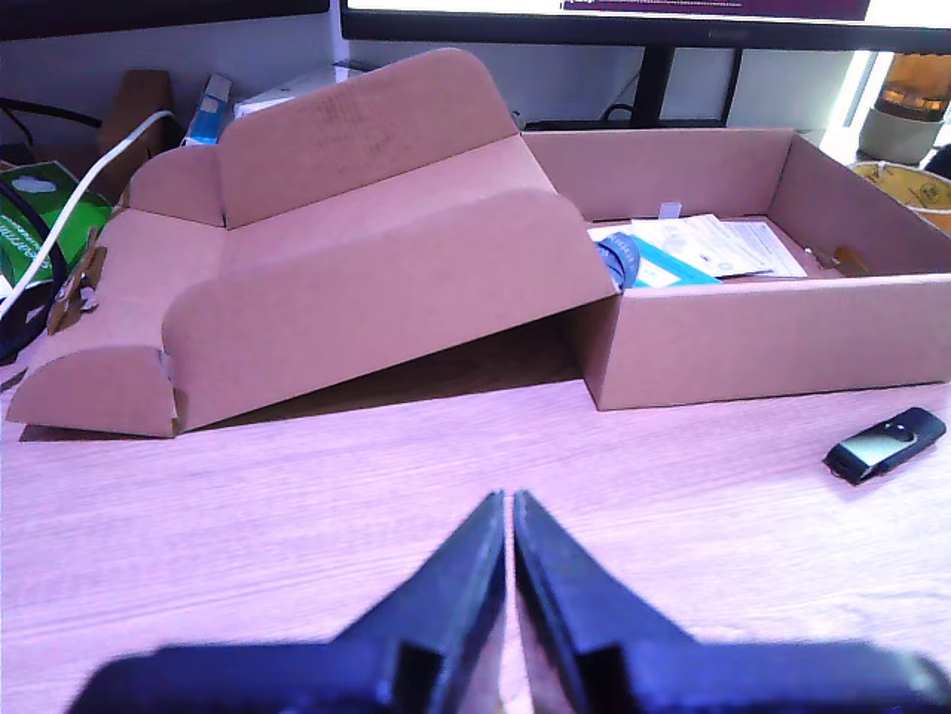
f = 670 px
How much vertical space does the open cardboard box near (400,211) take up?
4.1 in

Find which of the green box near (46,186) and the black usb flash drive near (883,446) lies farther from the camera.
the green box

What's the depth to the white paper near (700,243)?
18.4 in

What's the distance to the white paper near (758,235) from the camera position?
19.0 in

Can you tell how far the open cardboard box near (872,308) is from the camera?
12.3 in

